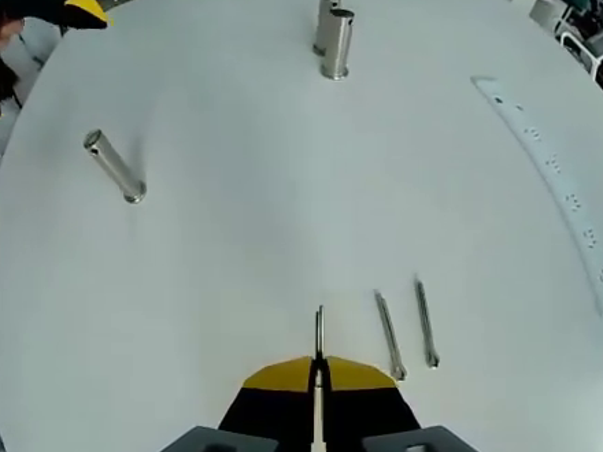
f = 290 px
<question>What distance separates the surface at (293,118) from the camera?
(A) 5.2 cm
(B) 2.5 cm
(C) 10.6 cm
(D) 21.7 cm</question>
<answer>(D)</answer>
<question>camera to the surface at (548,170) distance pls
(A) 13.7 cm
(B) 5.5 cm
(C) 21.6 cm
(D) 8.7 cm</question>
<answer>(C)</answer>
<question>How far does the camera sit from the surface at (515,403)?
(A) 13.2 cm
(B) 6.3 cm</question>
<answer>(A)</answer>
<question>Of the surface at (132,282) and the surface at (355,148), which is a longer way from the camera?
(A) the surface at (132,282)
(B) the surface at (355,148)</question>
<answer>(B)</answer>
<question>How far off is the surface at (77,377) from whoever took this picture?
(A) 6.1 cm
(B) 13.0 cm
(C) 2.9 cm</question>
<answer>(B)</answer>
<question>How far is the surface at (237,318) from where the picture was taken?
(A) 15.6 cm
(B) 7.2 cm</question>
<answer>(A)</answer>
